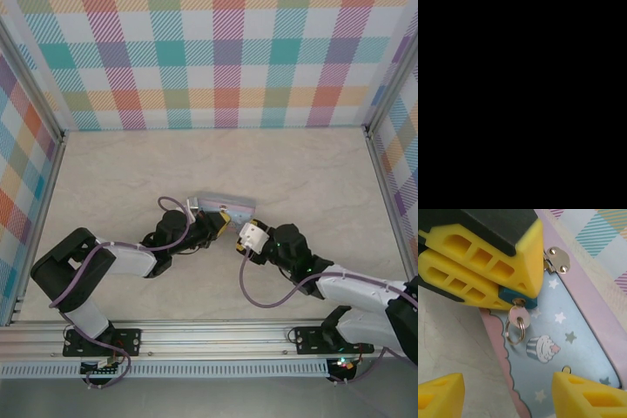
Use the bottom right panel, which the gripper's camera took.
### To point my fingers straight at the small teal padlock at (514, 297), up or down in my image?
Up.

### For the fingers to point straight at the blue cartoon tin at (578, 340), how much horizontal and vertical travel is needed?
4.2 centimeters to the right and 0.8 centimeters up, roughly.

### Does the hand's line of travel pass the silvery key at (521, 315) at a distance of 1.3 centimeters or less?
no

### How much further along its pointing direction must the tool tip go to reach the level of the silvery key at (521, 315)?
2.9 centimeters ahead.

